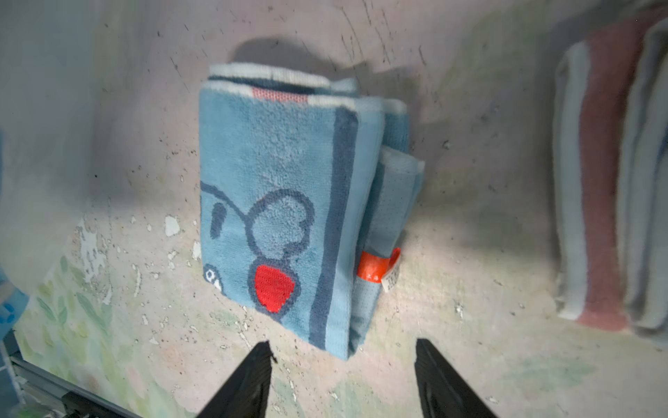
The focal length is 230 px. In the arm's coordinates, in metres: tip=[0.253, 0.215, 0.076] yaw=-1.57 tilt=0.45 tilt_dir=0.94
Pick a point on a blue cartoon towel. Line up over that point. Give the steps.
Blue cartoon towel: pixel (293, 138)
Spot straight below the gripper: (367, 295)
Error right in the picture ≈ -0.042 m
Error up in the picture ≈ 0.081 m
Picture right, in the arm's axes = (cos(yaw), sin(yaw)) = (cos(-1.57), sin(-1.57)) = (0.001, -1.000)
Picture up, in the arm's axes = (-sin(yaw), cos(yaw)) = (1.000, 0.001)
Move = error right * picture right + error up * picture up = -0.042 * (0.001, -1.000) + 0.081 * (1.000, 0.001) = (0.081, 0.042) m
Target = tip + move = (0.253, 0.215) + (0.081, 0.042) = (0.334, 0.257) m
Distance to move = sqrt(0.081^2 + 0.042^2) = 0.091 m
Already lined up (within 0.02 m)? 0.091 >= 0.02, so no
